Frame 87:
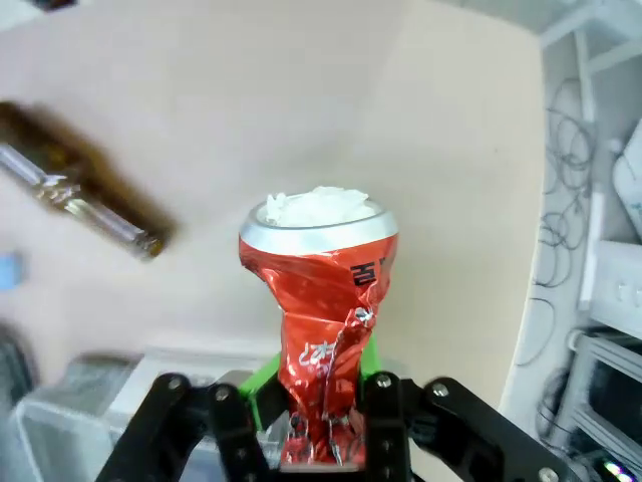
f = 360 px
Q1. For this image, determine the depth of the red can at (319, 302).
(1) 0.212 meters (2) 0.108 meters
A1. (2) 0.108 meters

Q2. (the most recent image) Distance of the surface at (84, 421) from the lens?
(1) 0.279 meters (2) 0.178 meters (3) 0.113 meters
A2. (2) 0.178 meters

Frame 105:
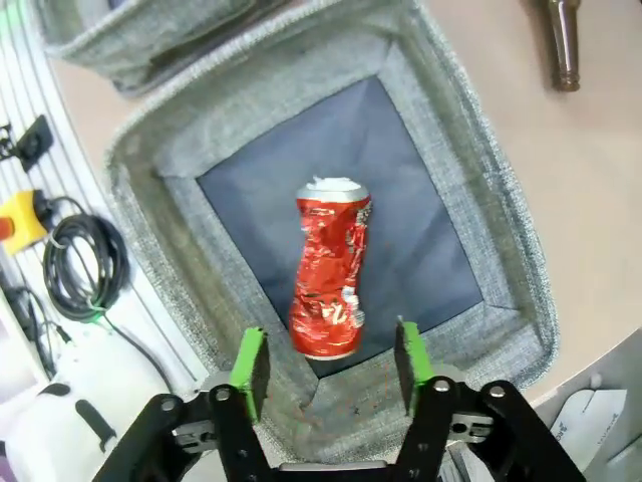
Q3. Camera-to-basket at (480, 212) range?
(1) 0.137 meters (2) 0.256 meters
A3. (2) 0.256 meters

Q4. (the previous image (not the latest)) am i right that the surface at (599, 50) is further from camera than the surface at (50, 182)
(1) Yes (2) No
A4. (1) Yes

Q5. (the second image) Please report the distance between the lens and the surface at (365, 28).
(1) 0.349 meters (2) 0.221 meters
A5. (2) 0.221 meters

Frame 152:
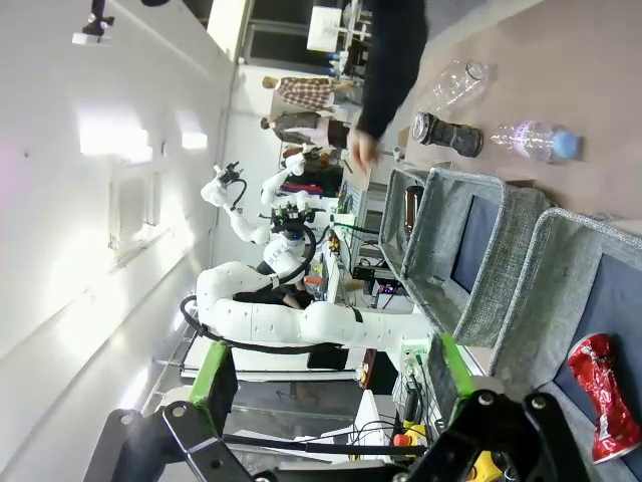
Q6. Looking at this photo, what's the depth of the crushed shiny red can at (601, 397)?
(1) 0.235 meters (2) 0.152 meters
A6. (1) 0.235 meters

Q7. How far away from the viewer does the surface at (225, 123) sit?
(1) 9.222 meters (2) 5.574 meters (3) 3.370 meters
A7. (2) 5.574 meters

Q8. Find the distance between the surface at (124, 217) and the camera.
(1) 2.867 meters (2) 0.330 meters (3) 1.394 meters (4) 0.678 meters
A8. (1) 2.867 meters

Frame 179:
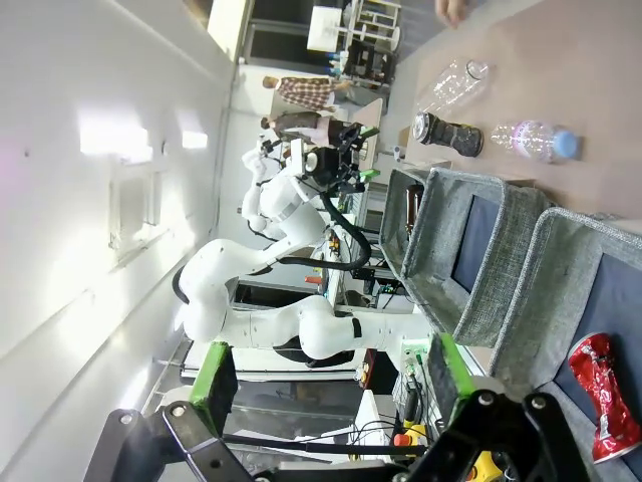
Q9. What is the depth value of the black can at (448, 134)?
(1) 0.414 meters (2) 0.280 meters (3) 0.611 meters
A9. (3) 0.611 meters

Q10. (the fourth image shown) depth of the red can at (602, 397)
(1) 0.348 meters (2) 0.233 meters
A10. (2) 0.233 meters

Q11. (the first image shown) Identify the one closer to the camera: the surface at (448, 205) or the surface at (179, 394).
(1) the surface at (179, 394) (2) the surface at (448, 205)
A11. (1) the surface at (179, 394)

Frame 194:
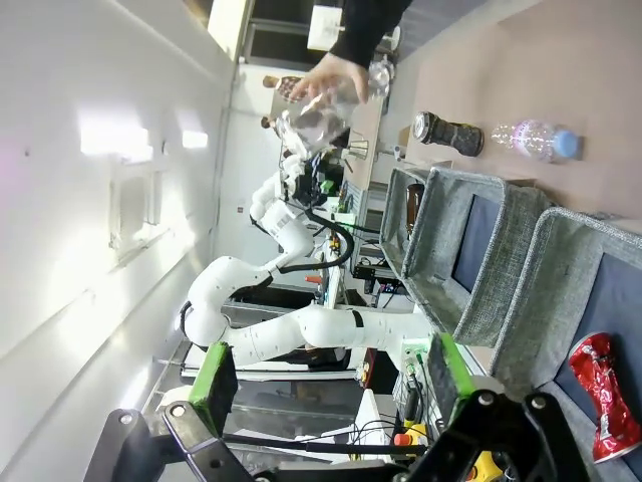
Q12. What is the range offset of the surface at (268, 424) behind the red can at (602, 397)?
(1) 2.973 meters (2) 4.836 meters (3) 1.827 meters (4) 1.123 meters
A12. (1) 2.973 meters

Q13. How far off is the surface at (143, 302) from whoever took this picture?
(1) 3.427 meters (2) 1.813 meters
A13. (1) 3.427 meters

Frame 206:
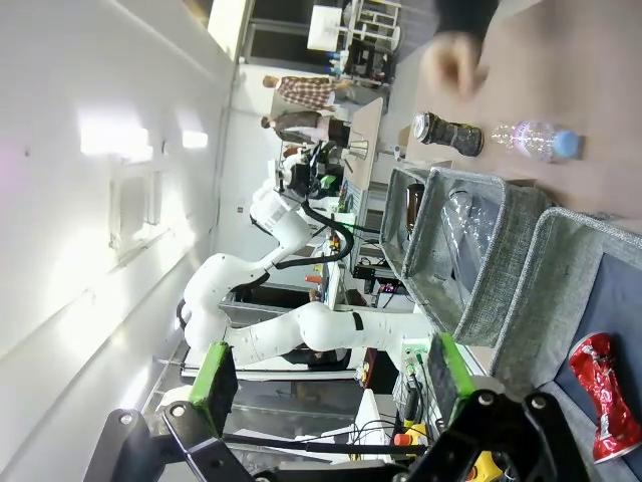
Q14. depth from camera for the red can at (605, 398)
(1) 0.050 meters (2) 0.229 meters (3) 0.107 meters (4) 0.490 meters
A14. (2) 0.229 meters

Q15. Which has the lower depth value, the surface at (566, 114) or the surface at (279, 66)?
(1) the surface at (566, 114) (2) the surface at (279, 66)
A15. (1) the surface at (566, 114)

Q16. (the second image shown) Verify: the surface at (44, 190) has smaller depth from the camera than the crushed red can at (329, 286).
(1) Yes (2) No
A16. (2) No

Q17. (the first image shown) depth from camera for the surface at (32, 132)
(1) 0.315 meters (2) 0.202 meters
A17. (2) 0.202 meters

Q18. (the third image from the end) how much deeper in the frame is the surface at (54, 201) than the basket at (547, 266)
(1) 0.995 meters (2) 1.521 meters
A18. (2) 1.521 meters

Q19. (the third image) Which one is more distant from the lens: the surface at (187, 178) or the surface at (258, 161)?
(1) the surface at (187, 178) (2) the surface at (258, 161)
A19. (2) the surface at (258, 161)

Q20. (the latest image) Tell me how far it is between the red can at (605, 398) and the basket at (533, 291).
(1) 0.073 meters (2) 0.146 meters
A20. (2) 0.146 meters

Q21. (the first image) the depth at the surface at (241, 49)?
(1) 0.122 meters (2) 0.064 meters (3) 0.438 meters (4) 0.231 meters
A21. (4) 0.231 meters

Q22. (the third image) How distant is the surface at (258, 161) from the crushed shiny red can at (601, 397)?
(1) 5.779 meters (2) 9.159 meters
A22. (1) 5.779 meters

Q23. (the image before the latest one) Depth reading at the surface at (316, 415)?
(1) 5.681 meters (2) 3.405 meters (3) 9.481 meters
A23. (2) 3.405 meters

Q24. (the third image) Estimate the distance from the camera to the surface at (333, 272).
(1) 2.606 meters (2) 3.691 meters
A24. (1) 2.606 meters

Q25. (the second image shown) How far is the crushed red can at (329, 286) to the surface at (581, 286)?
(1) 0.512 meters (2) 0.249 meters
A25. (2) 0.249 meters

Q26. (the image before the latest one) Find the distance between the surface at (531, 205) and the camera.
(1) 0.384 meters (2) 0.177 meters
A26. (1) 0.384 meters

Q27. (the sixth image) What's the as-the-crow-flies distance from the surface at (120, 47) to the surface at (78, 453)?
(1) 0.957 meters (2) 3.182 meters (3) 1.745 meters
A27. (2) 3.182 meters

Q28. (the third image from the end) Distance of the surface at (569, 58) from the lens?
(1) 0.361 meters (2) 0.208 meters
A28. (1) 0.361 meters

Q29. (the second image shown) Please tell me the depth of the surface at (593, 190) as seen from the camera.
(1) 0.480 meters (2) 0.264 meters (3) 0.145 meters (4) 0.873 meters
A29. (2) 0.264 meters

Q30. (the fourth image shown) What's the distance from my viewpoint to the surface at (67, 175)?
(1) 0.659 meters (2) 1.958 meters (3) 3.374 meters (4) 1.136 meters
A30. (2) 1.958 meters

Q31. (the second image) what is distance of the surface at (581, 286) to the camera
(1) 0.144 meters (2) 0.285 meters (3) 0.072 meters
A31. (2) 0.285 meters

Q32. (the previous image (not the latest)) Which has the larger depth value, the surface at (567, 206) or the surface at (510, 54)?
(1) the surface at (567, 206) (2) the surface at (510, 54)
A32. (2) the surface at (510, 54)

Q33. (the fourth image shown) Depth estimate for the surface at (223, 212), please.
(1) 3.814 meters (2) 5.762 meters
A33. (2) 5.762 meters

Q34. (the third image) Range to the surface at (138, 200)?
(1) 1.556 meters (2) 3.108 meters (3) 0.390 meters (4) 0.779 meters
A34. (2) 3.108 meters

